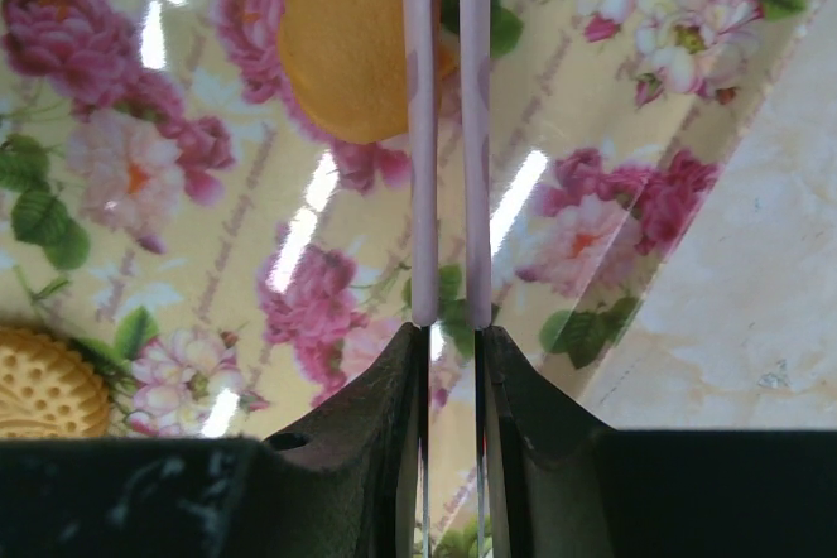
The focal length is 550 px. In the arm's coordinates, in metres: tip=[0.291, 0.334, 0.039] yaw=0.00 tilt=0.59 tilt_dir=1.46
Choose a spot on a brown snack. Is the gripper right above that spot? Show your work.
Brown snack: pixel (20, 390)
Going straight down, the gripper lands at: (454, 311)
Error right in the image ≈ -0.122 m
Error up in the image ≈ -0.018 m
Image right, in the arm's axes = (cos(yaw), sin(yaw)) = (cos(0.00), sin(0.00)) = (1.000, 0.000)
Image up, in the arm's axes = (-sin(yaw), cos(yaw)) = (0.000, 1.000)
Move = error right × image right + error up × image up = -0.122 × (1.000, 0.000) + (-0.018) × (0.000, 1.000) = (-0.122, -0.018) m
Goal = tip + move = (0.291, 0.334) + (-0.122, -0.018) = (0.169, 0.316) m
Length of the move = √((-0.122)² + (-0.018)²) = 0.123 m
Lined up (within 0.02 m)? 0.123 ≥ 0.02, so no
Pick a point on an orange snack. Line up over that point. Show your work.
Orange snack: pixel (344, 22)
Going straight down, the gripper lands at: (454, 311)
Error right in the image ≈ -0.024 m
Error up in the image ≈ 0.076 m
Image right, in the arm's axes = (cos(yaw), sin(yaw)) = (cos(0.00), sin(0.00)) = (1.000, 0.000)
Image up, in the arm's axes = (-sin(yaw), cos(yaw)) = (0.000, 1.000)
Move = error right × image right + error up × image up = -0.024 × (1.000, 0.000) + 0.076 × (0.000, 1.000) = (-0.024, 0.076) m
Goal = tip + move = (0.291, 0.334) + (-0.024, 0.076) = (0.267, 0.410) m
Length of the move = √((-0.024)² + 0.076²) = 0.080 m
Lined up before moving (within 0.02 m)? 0.080 ≥ 0.02, so no
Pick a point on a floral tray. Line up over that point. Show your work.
Floral tray: pixel (169, 226)
Going straight down, the gripper lands at: (454, 311)
Error right in the image ≈ -0.078 m
Error up in the image ≈ 0.027 m
Image right, in the arm's axes = (cos(yaw), sin(yaw)) = (cos(0.00), sin(0.00)) = (1.000, 0.000)
Image up, in the arm's axes = (-sin(yaw), cos(yaw)) = (0.000, 1.000)
Move = error right × image right + error up × image up = -0.078 × (1.000, 0.000) + 0.027 × (0.000, 1.000) = (-0.078, 0.027) m
Goal = tip + move = (0.291, 0.334) + (-0.078, 0.027) = (0.213, 0.361) m
Length of the move = √((-0.078)² + 0.027²) = 0.083 m
Lined up before moving (within 0.02 m)? 0.083 ≥ 0.02, so no
